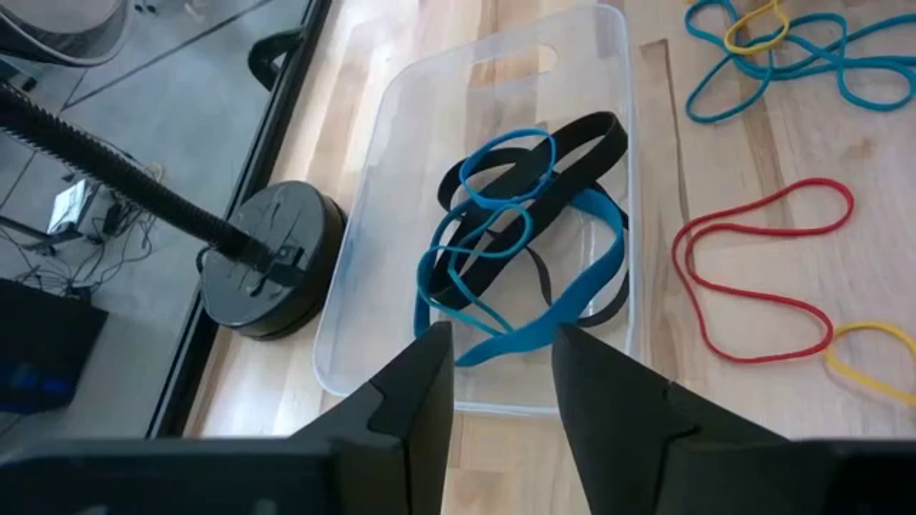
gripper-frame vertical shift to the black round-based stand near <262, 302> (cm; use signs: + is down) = 8
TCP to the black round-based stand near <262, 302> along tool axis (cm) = 20
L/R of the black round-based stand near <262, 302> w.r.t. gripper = left
